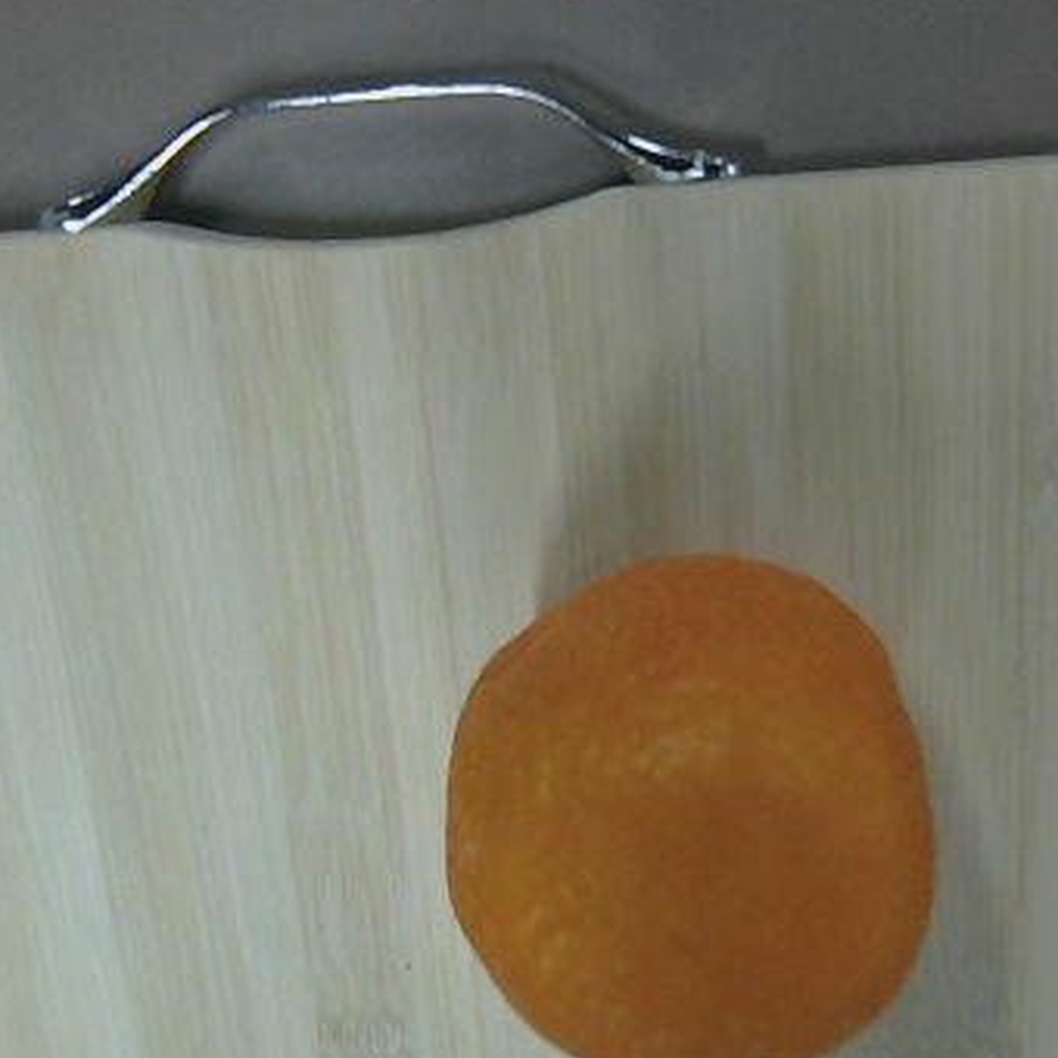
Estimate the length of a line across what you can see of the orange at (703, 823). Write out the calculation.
Real span ≈ 6.6 cm
Edge pixels: (446, 823), (931, 823)
Span in the image = 931 - 446 = 485 px
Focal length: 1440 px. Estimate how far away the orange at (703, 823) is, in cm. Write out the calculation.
Distance = focal length · real span / span in the image = 1440 · 6.6 / 485 = 19.6 cm
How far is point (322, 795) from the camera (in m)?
0.266
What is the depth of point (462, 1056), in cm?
28.0
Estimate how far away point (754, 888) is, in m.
0.183
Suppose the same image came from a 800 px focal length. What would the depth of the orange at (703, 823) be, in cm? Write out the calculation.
Distance = focal length · real span / span in the image = 800 · 6.6 / 485 = 10.9 cm
